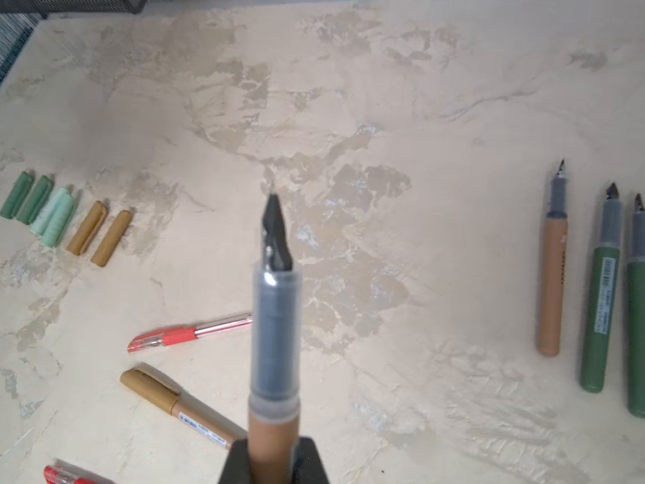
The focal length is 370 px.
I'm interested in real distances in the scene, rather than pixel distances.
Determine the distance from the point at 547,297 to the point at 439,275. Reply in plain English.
Between the point at 547,297 and the point at 439,275, the distance is 62 millimetres.
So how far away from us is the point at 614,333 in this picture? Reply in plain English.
From where the picture was taken, the point at 614,333 is about 237 millimetres away.
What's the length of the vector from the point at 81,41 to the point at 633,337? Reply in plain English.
distance from the point at 81,41 to the point at 633,337 is roughly 669 millimetres
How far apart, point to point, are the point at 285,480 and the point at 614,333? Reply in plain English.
From the point at 285,480 to the point at 614,333 it is 234 millimetres.
